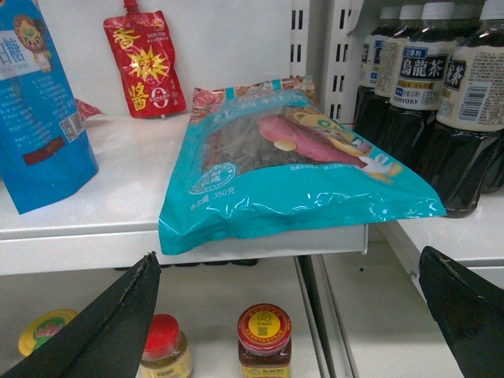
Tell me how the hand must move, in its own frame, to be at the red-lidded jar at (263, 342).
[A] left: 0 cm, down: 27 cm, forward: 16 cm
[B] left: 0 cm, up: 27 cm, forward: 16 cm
A
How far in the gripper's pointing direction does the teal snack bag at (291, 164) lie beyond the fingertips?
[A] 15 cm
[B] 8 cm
A
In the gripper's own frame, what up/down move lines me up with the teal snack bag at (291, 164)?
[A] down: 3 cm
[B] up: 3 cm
A
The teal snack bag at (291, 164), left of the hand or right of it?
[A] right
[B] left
A
